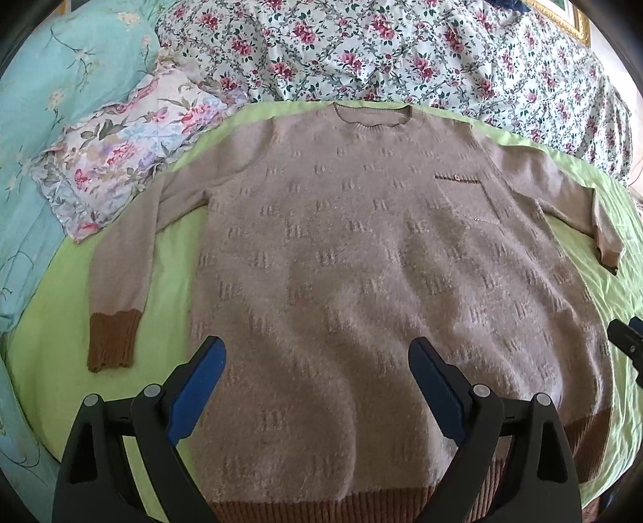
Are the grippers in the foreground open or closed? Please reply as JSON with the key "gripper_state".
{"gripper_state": "open"}
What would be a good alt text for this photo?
A tan knit sweater with brown trim lies spread out on a green sheet, with black and blue gripper jaws in the foreground.
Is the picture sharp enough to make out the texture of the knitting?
Yes, the raised knit pattern is clearly visible.
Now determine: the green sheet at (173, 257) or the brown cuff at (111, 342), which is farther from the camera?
The green sheet.
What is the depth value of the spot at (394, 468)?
12.4 cm.
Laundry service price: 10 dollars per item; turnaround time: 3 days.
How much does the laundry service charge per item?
10 dollars
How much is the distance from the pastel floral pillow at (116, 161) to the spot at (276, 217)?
29.9 cm.
